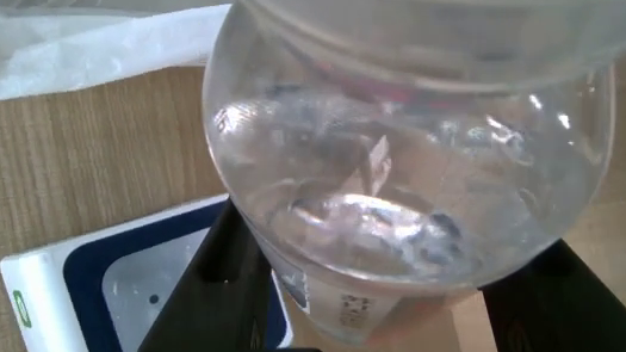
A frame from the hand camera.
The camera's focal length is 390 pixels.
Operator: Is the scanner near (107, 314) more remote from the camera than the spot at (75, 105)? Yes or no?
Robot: no
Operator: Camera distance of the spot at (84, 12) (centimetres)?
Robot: 25.2 centimetres
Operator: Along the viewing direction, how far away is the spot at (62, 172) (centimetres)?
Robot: 23.5 centimetres
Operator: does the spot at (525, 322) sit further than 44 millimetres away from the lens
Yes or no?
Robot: yes
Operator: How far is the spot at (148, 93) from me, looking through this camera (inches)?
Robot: 10.9 inches
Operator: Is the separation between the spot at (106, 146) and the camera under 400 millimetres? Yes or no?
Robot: yes
